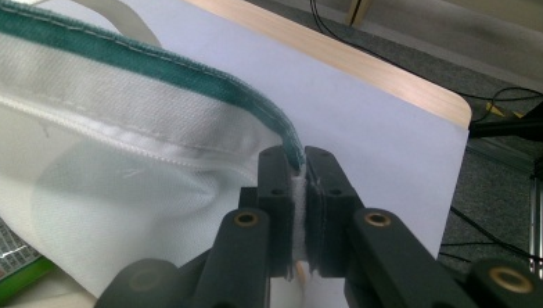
Q: The surface at (430, 95) is further than the surface at (14, 260) by how much? Tell me briefly.
A: by 6.5 in
Q: Compared with the surface at (373, 192), is the surface at (284, 9) closer to the camera? Return a boolean.
A: false
Q: In this picture, how far from the camera is the green printed packet located at (6, 271)? Tell me briefly.
A: Roughly 6.4 in.
